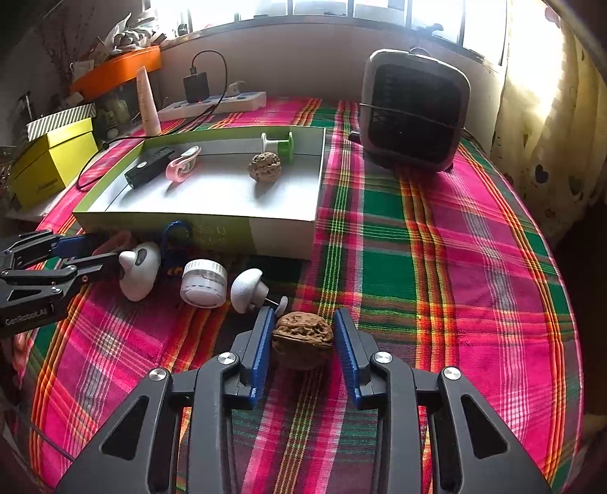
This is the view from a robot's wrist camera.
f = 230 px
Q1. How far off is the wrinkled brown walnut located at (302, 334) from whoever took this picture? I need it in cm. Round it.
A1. 10

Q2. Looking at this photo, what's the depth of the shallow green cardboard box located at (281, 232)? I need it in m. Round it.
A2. 0.13

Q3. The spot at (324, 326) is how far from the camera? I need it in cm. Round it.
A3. 11

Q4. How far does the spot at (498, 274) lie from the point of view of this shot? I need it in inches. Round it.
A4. 6

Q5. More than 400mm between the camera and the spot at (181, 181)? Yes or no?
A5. no

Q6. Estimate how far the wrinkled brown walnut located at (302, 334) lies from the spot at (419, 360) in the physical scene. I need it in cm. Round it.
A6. 7

